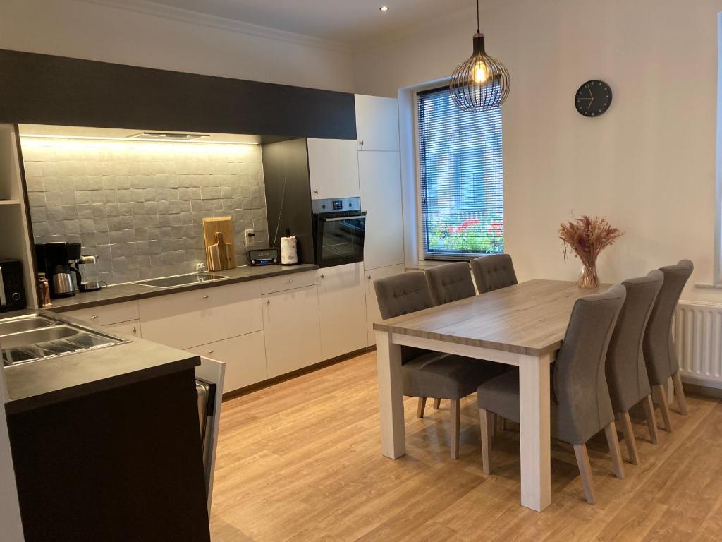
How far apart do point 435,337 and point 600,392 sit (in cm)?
77

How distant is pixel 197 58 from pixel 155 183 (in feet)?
3.46

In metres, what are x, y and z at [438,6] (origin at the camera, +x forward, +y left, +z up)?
(4.41, -0.63, 2.12)

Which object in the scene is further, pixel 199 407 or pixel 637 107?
pixel 637 107

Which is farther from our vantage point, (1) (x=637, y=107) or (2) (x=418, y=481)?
(1) (x=637, y=107)

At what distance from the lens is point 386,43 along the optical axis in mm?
5152

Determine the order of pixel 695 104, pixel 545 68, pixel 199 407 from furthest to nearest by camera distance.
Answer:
pixel 545 68, pixel 695 104, pixel 199 407

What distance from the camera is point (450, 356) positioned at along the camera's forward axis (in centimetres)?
318

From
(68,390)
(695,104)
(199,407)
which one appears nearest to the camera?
(68,390)

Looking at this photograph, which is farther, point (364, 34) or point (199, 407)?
point (364, 34)

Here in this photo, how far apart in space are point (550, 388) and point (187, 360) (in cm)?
163

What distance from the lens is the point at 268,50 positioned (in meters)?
4.76

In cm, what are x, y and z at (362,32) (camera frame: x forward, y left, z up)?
(498, -2, 216)

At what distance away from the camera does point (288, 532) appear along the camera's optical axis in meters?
2.36

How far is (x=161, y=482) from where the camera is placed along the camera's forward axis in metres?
1.70

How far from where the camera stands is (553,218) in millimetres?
4199

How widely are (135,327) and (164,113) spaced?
1.42 meters

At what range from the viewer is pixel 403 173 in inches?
207

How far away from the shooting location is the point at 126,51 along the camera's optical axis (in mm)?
3908

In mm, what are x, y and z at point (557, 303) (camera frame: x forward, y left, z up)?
(3172, -1133, -185)

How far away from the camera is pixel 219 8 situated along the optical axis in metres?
4.11

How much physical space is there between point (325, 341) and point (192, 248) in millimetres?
1325

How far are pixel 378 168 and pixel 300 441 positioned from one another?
267 centimetres
